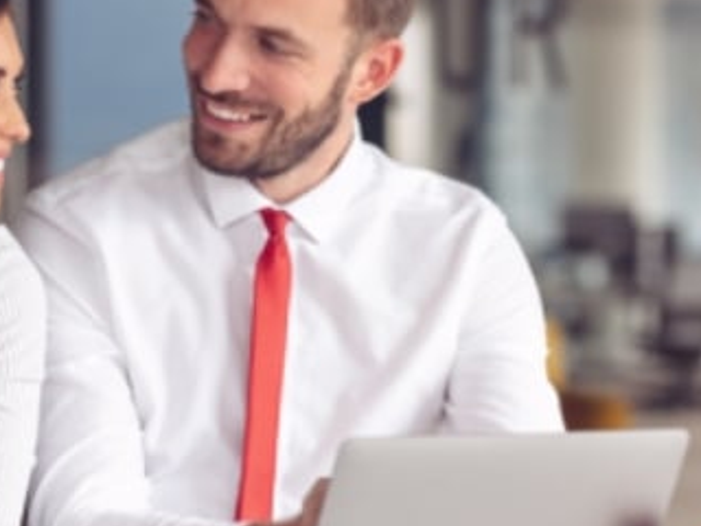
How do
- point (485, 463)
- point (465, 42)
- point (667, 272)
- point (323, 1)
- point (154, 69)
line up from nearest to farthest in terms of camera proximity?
point (485, 463) → point (323, 1) → point (154, 69) → point (465, 42) → point (667, 272)

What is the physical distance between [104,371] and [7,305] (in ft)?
0.55

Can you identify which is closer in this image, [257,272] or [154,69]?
[257,272]

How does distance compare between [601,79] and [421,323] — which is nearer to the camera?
[421,323]

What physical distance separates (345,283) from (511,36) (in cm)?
1184

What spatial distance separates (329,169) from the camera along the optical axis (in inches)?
115

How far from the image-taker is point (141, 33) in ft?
21.3

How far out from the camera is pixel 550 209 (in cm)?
1771

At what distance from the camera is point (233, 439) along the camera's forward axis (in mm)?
2864

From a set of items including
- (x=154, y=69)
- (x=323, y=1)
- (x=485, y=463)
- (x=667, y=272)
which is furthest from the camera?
(x=667, y=272)

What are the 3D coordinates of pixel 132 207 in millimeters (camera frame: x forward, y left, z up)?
(2916, 215, 55)

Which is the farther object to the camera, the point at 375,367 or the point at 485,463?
the point at 375,367

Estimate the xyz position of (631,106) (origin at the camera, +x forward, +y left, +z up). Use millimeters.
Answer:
(20237, -1927, 1072)

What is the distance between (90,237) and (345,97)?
0.93ft

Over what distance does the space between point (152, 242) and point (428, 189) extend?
292 mm

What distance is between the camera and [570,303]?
17.3 metres

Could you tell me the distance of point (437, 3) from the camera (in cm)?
1492

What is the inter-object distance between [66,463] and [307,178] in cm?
38

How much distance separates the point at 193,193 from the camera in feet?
9.60

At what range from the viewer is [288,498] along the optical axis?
9.42 ft

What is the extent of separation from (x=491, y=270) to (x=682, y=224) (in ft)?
60.2

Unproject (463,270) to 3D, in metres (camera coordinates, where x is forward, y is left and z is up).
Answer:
(2.92, -0.11, -0.01)

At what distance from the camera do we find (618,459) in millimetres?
2109
